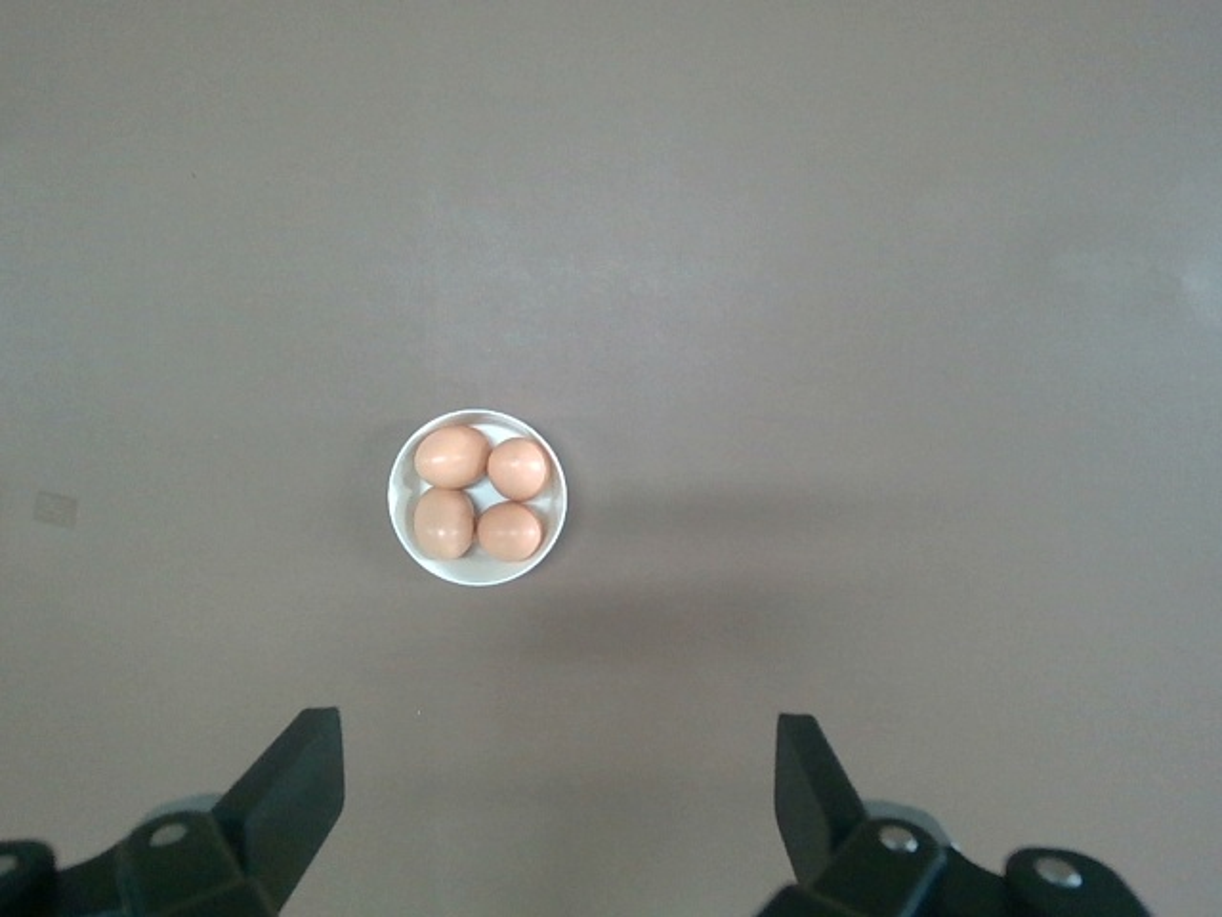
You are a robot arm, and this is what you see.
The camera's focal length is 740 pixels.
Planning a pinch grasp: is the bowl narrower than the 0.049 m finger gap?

no

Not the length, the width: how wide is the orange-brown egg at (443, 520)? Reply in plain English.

Probably around 0.041 m.

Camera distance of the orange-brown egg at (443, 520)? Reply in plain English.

0.493 m from the camera.

